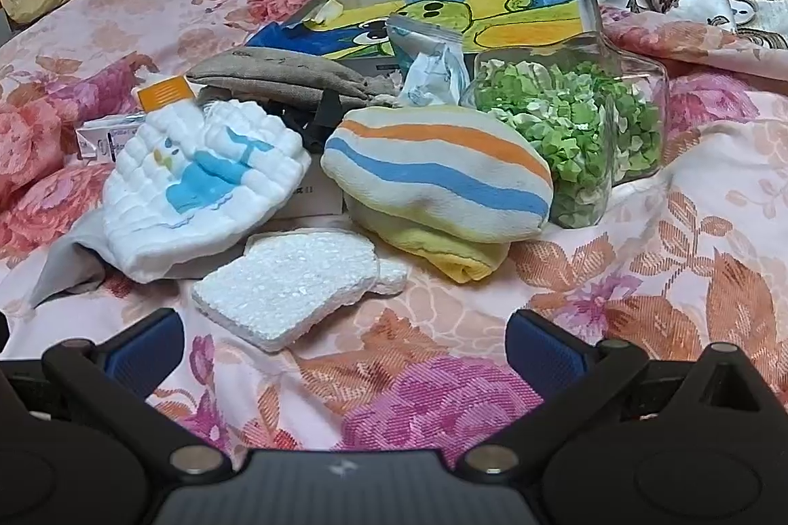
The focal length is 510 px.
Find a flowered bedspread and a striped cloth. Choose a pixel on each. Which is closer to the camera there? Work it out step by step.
Flowered bedspread: pixel (751, 242), depth ≈ 19.5 cm
Striped cloth: pixel (457, 171), depth ≈ 24.0 cm
Compare the depths: 19.5 < 24.0
Closer: flowered bedspread
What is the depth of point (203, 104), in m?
0.299
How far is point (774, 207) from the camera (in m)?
0.205
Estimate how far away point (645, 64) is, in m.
0.275
